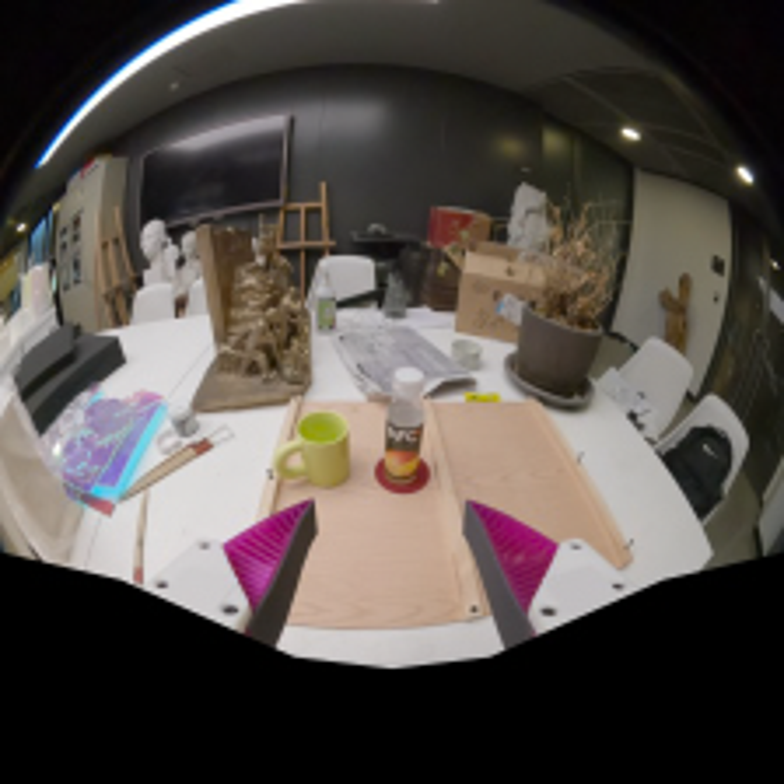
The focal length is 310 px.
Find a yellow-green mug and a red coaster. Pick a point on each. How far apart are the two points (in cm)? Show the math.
Yellow-green mug: pixel (334, 460), depth ≈ 43.0 cm
Red coaster: pixel (421, 474), depth ≈ 49.1 cm
Gap across the image ≈ 13.7 cm
Depth gap = 49.1 - 43.0 = 6.1 cm
Straight-line distance = √(gap across the image² + depth gap²) = √(13.7² + 6.1²) = 15.0 cm
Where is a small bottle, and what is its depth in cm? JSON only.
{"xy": [407, 411], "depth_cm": 39.5}
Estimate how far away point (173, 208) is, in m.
1.692
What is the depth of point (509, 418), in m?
0.639
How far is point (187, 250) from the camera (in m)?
1.814
